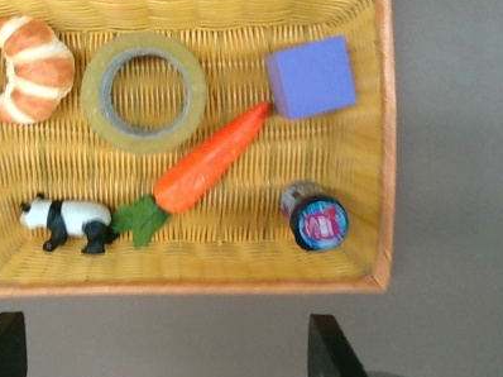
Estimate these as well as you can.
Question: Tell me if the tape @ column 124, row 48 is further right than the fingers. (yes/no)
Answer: no

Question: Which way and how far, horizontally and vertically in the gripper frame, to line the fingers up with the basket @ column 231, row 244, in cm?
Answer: right 4.5 cm, down 5.7 cm

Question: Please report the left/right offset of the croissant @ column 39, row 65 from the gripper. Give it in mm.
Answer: left 130 mm

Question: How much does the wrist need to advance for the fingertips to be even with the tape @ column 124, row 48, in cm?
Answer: 28.2 cm

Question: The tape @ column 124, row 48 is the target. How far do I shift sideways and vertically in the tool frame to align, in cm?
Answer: left 5.5 cm, up 13.5 cm

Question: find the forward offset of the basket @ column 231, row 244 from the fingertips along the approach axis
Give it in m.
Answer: 0.339 m

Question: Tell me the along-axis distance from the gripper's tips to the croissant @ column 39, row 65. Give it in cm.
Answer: 28.2 cm

